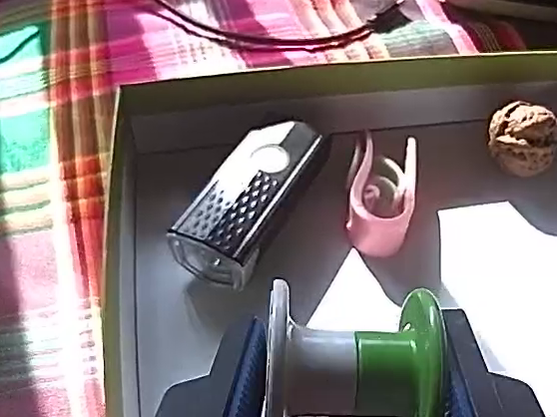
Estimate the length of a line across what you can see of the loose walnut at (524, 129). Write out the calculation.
Physical size ≈ 2.8 cm
Edge pixels: (512, 175), (532, 104)
Apparent size = √((532 - 512)² + (175 - 104)²) = 74 px
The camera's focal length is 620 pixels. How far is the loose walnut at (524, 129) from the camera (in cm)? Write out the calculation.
Depth = focal length × physical size / apparent size = 620 × 2.8 / 74 = 23.5 cm
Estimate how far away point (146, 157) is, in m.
0.230
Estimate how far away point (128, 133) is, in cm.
21.2
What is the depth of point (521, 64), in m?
0.243
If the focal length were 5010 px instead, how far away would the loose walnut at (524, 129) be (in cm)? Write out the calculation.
Depth = focal length × physical size / apparent size = 5010 × 2.8 / 74 = 189.6 cm
